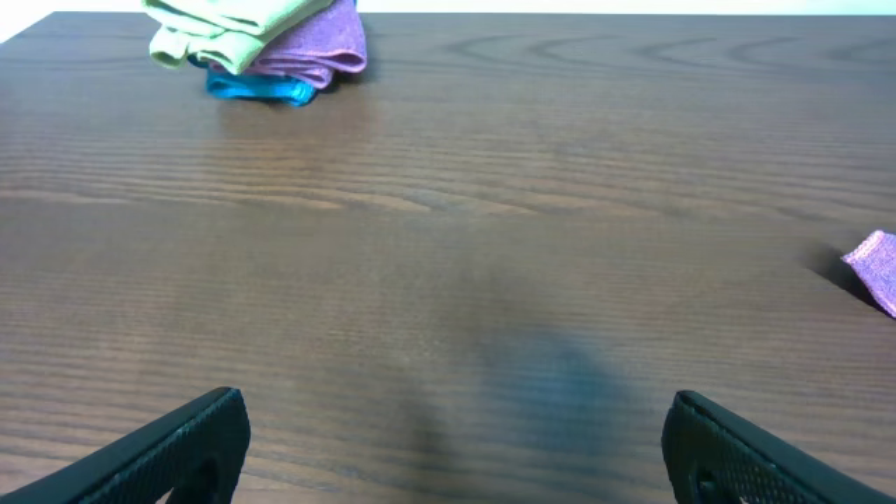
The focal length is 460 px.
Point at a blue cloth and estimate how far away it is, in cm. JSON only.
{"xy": [287, 90], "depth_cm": 40.2}
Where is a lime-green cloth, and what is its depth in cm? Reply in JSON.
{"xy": [219, 30], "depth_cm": 33.6}
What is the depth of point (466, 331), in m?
0.252
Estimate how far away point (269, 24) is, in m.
0.339
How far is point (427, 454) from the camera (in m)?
0.209
